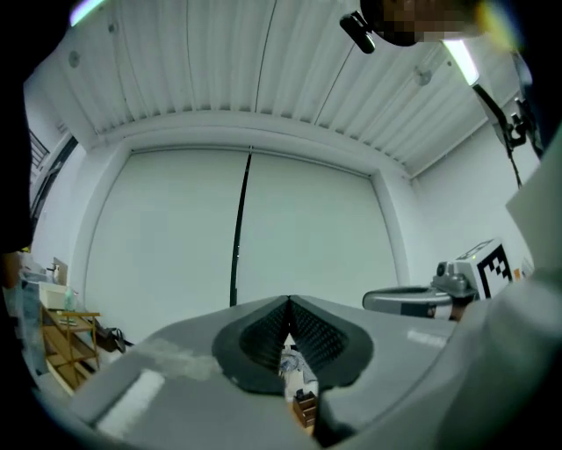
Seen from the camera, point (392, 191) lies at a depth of 151 cm.
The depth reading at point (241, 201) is 116 cm.
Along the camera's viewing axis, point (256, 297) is 95 cm out.
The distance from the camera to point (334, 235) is 125 cm.
